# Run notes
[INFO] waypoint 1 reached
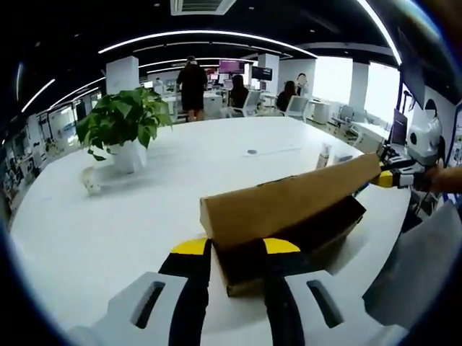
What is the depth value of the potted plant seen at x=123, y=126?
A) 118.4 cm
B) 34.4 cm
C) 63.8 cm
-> B)
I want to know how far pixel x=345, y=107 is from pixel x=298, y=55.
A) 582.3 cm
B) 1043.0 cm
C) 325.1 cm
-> C)
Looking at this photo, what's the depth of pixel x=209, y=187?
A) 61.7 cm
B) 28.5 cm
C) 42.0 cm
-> C)
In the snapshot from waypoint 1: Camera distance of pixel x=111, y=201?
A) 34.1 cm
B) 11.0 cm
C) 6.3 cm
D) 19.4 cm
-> A)
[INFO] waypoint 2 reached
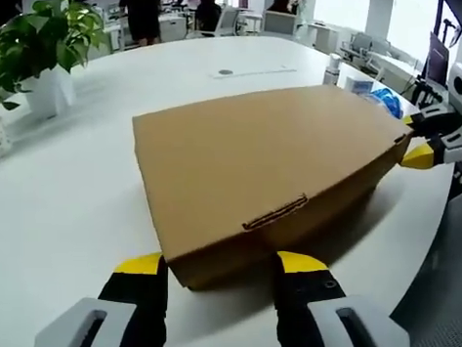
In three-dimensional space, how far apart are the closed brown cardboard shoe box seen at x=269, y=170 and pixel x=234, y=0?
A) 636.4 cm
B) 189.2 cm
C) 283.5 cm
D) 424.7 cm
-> D)
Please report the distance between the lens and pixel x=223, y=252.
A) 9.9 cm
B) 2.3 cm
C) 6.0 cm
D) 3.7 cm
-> A)
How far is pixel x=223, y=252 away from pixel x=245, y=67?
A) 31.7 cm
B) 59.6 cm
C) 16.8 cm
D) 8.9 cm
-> B)
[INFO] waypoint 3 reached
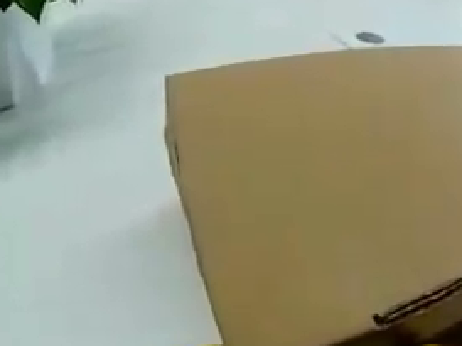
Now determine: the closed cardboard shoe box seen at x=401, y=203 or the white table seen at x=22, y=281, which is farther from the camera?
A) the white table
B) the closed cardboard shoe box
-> A)
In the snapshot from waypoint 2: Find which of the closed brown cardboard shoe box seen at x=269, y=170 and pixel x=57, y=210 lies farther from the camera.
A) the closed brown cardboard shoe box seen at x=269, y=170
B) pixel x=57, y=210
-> B)
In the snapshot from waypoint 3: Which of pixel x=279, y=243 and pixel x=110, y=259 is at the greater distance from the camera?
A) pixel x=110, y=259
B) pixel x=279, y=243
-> A)
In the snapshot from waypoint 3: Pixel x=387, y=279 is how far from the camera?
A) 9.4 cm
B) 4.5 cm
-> A)
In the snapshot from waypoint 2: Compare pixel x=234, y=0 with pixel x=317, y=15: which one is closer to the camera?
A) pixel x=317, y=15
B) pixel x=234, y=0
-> B)
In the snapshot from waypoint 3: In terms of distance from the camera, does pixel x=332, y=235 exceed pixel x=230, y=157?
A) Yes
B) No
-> B)
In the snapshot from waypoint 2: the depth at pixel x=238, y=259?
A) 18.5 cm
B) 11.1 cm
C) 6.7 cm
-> B)
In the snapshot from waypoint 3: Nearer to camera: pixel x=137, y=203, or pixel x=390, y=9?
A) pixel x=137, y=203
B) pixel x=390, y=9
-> A)
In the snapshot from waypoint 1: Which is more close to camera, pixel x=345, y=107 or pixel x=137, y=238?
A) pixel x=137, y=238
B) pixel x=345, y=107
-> A)
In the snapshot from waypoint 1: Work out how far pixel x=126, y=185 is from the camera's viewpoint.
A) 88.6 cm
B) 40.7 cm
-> B)
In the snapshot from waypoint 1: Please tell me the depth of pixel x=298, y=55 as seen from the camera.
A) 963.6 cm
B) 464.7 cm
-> B)
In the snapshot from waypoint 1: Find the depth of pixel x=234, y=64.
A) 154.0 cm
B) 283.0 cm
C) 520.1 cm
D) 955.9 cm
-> B)
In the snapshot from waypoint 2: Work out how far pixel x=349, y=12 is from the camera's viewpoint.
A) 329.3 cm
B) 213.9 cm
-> A)
